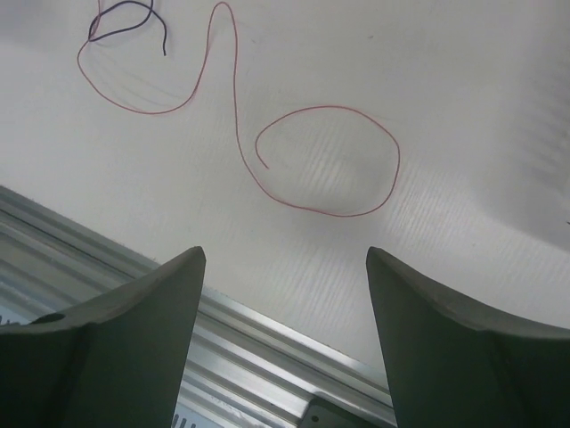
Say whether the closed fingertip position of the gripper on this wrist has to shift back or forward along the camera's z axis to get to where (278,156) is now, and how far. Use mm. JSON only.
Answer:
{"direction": "forward", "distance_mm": 160}

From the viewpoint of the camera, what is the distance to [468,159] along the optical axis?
28.1cm

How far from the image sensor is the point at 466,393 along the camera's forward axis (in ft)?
0.224

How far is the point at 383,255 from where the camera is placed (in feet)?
0.441

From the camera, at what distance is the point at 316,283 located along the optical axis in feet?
1.041

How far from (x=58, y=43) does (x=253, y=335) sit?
34.3cm

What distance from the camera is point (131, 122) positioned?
0.333 metres

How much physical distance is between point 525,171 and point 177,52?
315 millimetres

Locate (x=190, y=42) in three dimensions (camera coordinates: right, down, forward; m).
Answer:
(-0.087, -0.159, 0.312)

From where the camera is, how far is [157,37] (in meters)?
0.317

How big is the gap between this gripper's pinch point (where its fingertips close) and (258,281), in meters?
0.184

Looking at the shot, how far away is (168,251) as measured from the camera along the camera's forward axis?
1.121 feet

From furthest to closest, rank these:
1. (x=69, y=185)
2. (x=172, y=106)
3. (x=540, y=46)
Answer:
(x=69, y=185)
(x=172, y=106)
(x=540, y=46)

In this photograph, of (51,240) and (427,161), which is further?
(51,240)

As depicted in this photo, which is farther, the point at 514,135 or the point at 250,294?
the point at 250,294

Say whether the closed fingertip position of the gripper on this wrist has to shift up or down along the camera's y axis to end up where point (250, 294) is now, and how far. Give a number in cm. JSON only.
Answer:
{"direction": "down", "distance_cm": 5.5}

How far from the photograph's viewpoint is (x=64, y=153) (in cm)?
35.1

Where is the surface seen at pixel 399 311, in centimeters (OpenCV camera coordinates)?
(3.5, 2.9, 10.7)

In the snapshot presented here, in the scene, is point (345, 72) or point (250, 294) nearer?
point (345, 72)

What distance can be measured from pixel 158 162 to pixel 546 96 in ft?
1.088

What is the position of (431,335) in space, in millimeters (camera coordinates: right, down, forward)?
(35, 28, 84)

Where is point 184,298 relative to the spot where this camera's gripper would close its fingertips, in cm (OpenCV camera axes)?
(-3.4, 1.0, -2.8)

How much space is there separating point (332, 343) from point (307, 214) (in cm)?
12.2

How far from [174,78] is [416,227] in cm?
25.6

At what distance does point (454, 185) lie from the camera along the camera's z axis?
28.5 centimetres

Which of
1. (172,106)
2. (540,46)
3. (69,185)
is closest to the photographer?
(540,46)

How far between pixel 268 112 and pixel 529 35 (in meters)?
0.211
